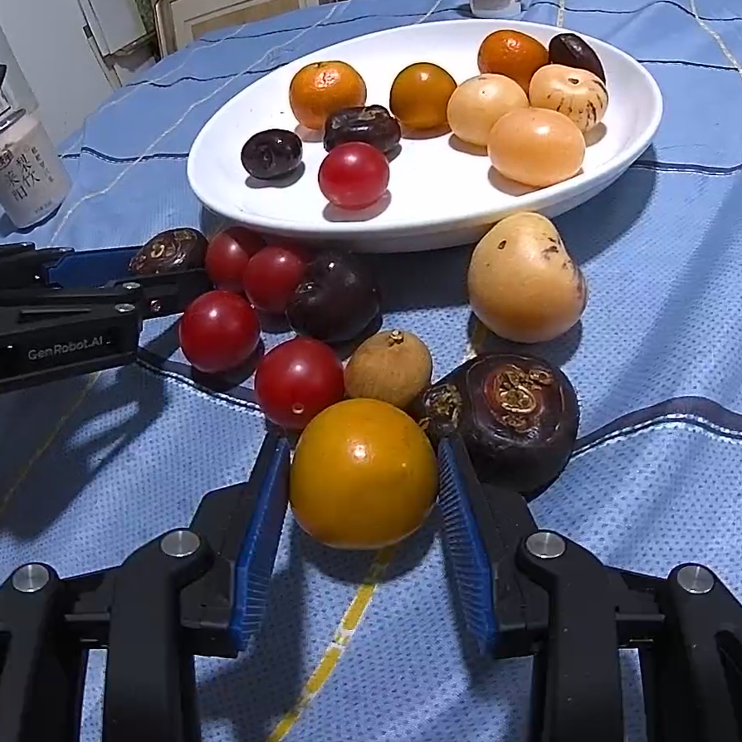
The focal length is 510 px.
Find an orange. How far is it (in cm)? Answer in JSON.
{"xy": [363, 466], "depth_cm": 10.8}
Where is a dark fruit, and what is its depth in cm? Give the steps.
Location: (336, 298)
Edges: (302, 281), (372, 319)
Size in pixels = √((372 − 302)² + (319 − 281)²) = 80 px
Actual size ≈ 2.8 cm
Depth = focal length × actual size / size in pixels = 510 × 2.8 / 80 = 17.9 cm
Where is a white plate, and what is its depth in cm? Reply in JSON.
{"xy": [437, 186], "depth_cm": 23.2}
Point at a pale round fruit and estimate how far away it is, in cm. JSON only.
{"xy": [479, 100], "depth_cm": 23.1}
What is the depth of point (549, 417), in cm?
12.9
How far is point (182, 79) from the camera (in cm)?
52.4
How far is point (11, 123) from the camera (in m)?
0.313
